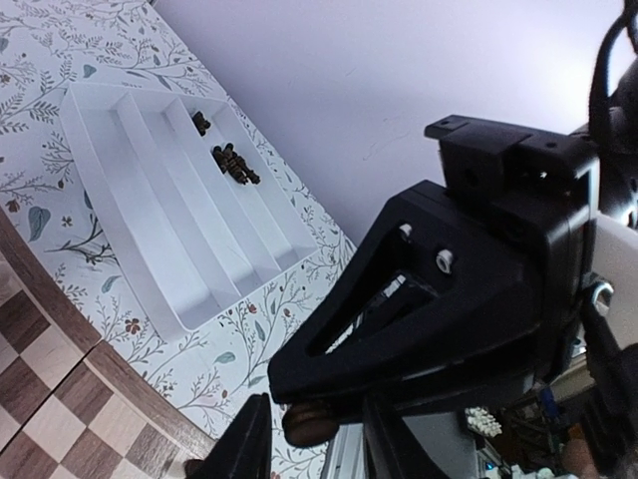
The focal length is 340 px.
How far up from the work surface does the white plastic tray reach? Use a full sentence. The white plastic tray rises 1.5 inches from the work surface.
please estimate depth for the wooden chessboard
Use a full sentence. The estimated depth of the wooden chessboard from the camera is 5.6 inches.
